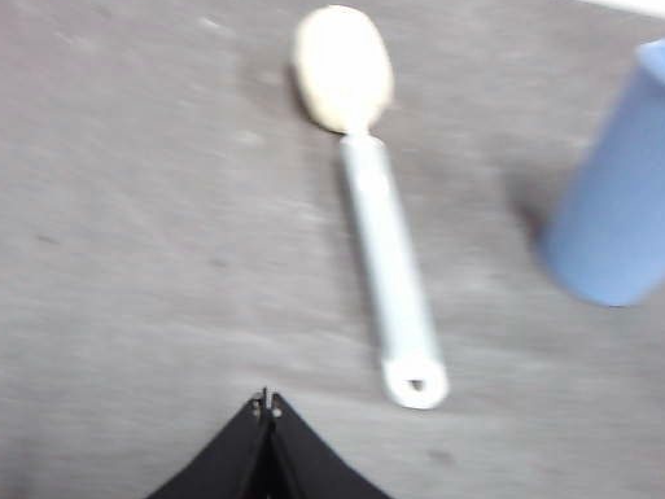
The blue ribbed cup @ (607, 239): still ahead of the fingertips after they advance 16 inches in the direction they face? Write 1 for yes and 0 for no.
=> 0
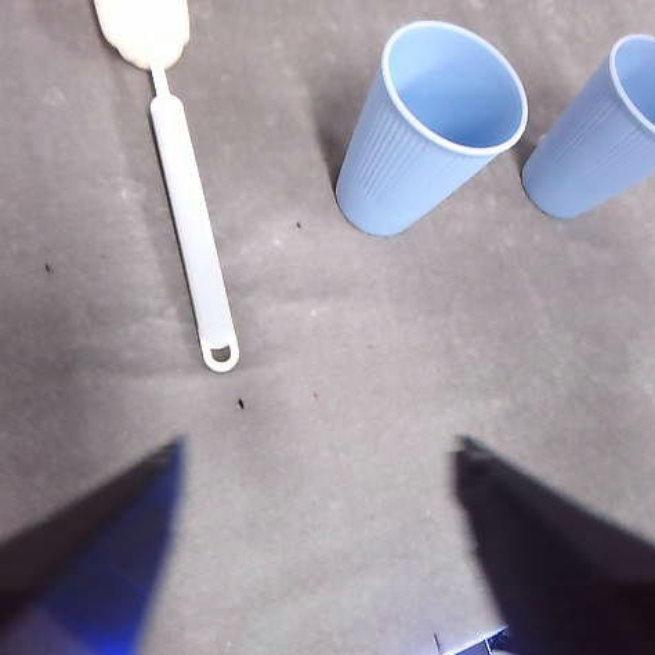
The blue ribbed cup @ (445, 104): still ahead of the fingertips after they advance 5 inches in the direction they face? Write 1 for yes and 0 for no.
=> 1
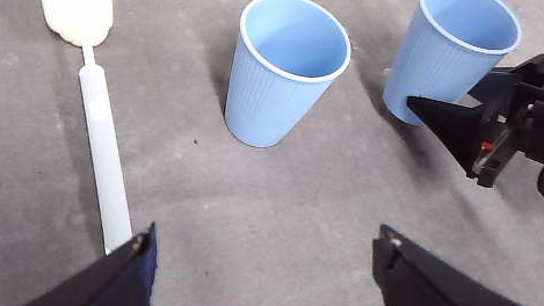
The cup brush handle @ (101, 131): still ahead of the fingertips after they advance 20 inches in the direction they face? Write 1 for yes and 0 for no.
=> 0
